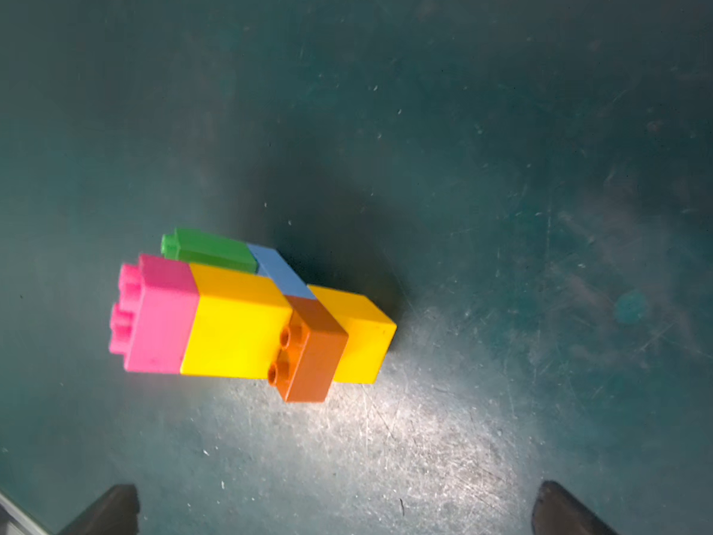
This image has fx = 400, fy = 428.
> Would the pink brick near (154, 312) be narrow enough for fingers opened to 1 cm? (Y/N)
N
> Should the pink brick near (154, 312) be slid right or left to be centred horizontally, assuming the camera doesn't move?
right
> What 3D move in camera directions (left/right, up/down, forward/back) takes the green brick near (190, 245) to the position of the yellow brick near (245, 310)?
3.1 cm right, then 2.6 cm down, then 2.7 cm back
